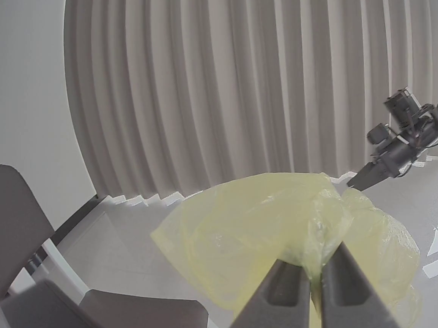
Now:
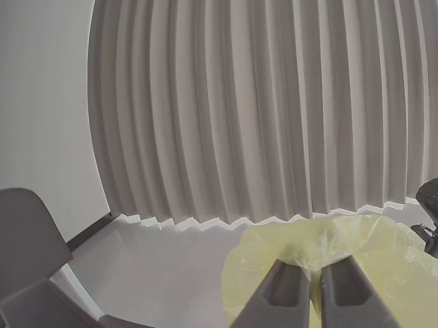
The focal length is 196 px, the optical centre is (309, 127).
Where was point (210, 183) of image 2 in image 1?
[192, 155]
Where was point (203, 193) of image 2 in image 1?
[186, 165]
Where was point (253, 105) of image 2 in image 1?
[233, 73]
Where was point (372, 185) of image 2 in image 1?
[354, 152]
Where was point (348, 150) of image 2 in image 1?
[330, 117]
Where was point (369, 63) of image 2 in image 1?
[351, 30]
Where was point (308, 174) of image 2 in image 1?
[290, 142]
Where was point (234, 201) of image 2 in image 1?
[217, 173]
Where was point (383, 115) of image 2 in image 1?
[365, 83]
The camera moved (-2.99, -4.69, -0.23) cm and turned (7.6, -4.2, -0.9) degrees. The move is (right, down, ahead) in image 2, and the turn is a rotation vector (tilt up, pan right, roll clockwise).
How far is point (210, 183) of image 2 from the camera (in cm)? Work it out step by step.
In image 1: (192, 155)
Lens distortion: too large to triangulate
Estimated depth ≈ 135.9 cm
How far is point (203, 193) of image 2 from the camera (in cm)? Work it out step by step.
In image 1: (186, 165)
Lens distortion: too large to triangulate
Estimated depth ≈ 135.8 cm
